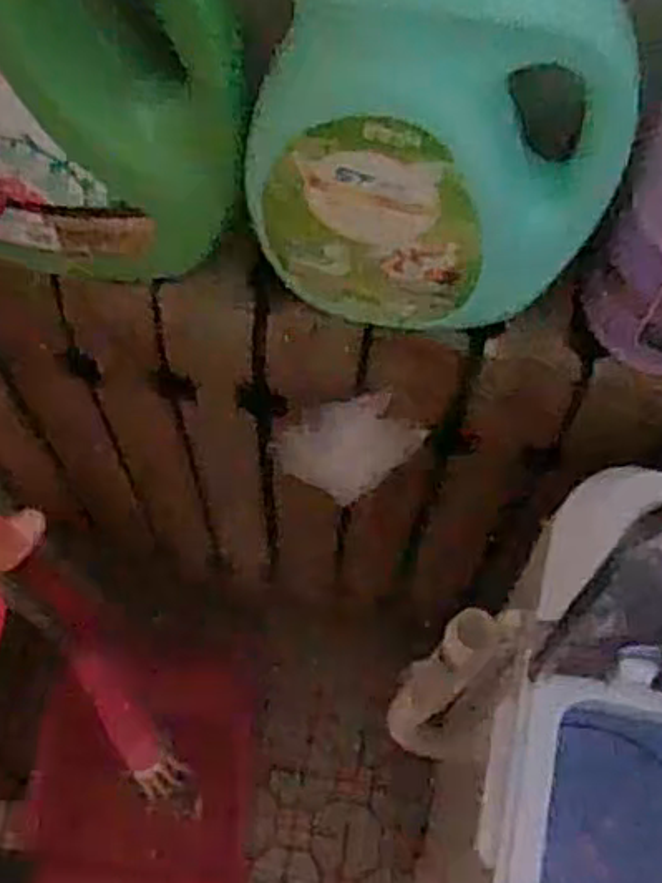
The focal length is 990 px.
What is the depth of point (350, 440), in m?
0.593
